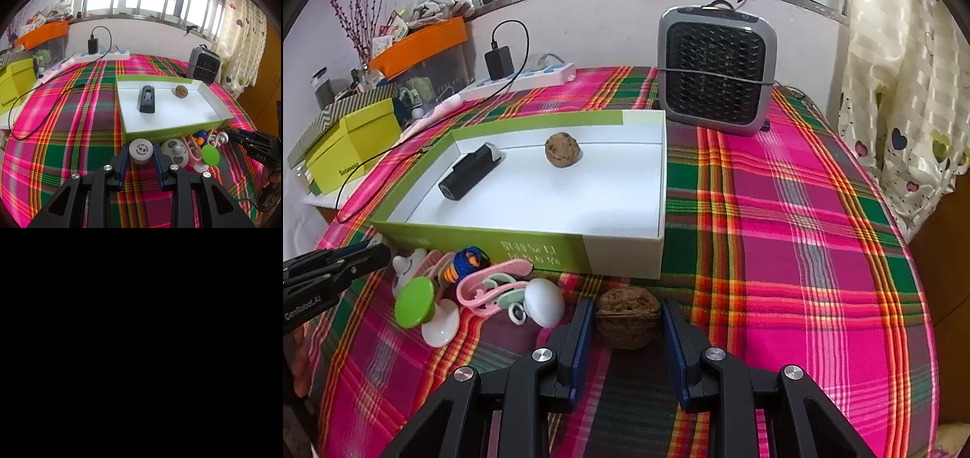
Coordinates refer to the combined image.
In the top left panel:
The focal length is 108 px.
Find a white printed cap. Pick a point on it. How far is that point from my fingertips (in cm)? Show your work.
Where the fingertips would meet: pixel (139, 147), depth ≈ 13.1 cm
White printed cap: pixel (141, 151), depth ≈ 11.1 cm
Ahead = object depth - fingertip depth = 11.1 - 13.1 = -2.0 cm
Right of the fingertips ≈ 0.1 cm
Down from the fingertips ≈ -0.1 cm
Straight-line distance = √(ahead² + right² + down²) = √((-2.0)² + 0.1² + (-0.1)²) = 2.0 cm
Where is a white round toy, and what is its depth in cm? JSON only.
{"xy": [175, 152], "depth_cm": 12.6}
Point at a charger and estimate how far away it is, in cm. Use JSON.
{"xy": [93, 46], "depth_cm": 32.6}
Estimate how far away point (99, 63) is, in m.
0.34
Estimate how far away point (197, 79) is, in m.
0.30
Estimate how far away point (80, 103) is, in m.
0.19
